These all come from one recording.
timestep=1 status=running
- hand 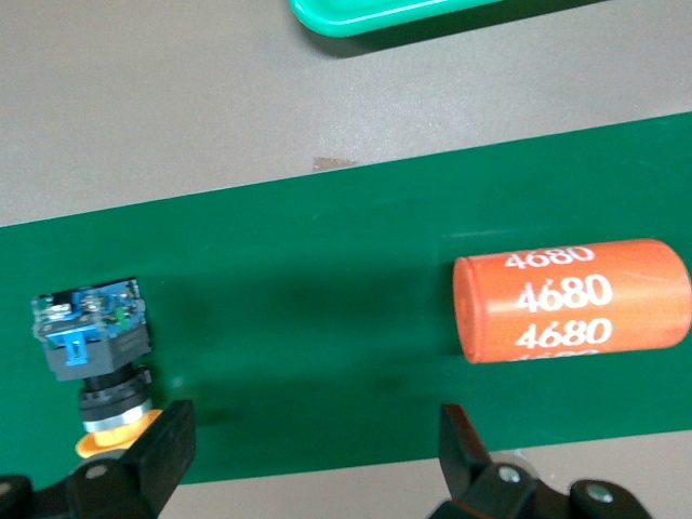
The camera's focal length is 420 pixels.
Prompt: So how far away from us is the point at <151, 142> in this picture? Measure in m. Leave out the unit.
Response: 0.268

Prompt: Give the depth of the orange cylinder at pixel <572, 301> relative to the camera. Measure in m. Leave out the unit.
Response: 0.160

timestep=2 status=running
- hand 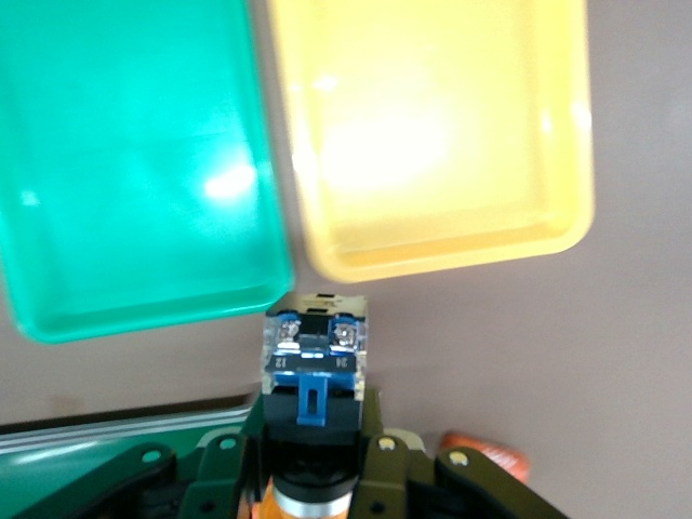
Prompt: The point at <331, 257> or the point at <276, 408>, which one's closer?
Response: point at <276, 408>

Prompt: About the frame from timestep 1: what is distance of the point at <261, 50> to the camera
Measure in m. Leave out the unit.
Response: 0.256

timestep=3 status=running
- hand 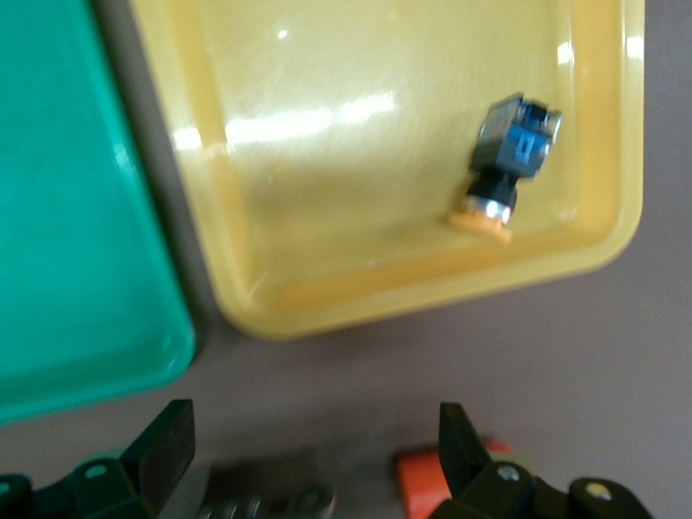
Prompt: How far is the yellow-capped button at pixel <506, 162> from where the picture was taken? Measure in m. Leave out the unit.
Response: 0.235

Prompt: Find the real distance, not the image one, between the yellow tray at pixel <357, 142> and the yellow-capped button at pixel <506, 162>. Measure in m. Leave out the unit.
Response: 0.088

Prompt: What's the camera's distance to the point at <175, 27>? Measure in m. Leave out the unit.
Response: 0.212

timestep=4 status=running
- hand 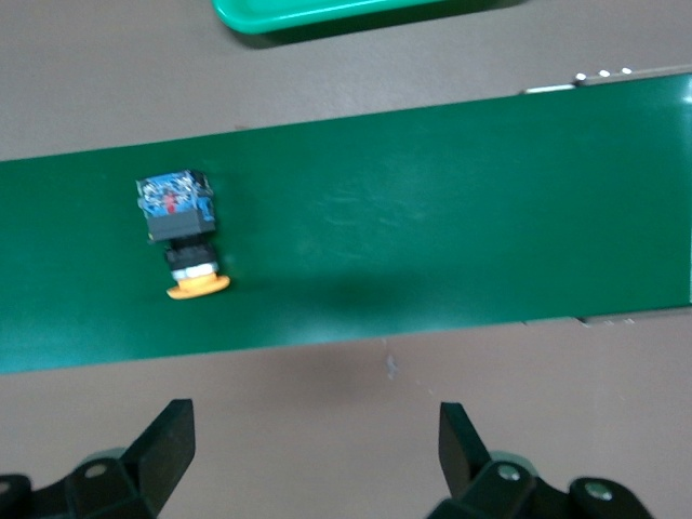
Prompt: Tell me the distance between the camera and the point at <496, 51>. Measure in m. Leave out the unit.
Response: 0.323

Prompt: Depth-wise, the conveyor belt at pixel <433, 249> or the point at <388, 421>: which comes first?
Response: conveyor belt at pixel <433, 249>

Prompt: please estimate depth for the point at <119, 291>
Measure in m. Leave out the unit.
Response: 0.288

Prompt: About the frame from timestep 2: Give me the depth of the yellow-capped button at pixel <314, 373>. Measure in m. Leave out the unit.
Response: 0.121

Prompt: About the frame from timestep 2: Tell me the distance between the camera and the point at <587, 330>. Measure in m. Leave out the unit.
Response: 0.434

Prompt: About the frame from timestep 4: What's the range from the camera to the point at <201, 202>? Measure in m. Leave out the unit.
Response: 0.264

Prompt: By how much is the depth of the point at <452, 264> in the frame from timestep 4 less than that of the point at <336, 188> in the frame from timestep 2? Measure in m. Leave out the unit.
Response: 0.117

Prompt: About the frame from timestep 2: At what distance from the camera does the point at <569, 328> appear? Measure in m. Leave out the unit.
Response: 0.432

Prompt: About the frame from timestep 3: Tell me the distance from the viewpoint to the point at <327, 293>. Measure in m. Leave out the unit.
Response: 0.265

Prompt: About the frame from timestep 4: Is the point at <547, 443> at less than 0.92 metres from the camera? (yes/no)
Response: yes

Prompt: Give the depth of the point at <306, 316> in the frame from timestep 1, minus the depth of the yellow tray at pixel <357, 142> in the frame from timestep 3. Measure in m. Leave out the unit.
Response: -0.053

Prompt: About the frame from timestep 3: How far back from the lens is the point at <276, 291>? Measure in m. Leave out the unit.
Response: 0.267

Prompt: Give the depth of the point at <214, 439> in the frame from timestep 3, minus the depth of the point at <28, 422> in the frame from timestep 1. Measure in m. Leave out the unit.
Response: 0.077

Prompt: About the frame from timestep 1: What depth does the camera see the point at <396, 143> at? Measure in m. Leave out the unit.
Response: 0.259

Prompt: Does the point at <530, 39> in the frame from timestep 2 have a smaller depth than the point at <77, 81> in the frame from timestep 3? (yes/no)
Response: no

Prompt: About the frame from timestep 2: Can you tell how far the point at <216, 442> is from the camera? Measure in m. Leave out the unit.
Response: 0.117

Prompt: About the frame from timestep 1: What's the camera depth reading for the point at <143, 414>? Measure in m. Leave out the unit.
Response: 0.195

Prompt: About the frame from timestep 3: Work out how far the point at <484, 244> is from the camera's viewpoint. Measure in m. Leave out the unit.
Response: 0.279

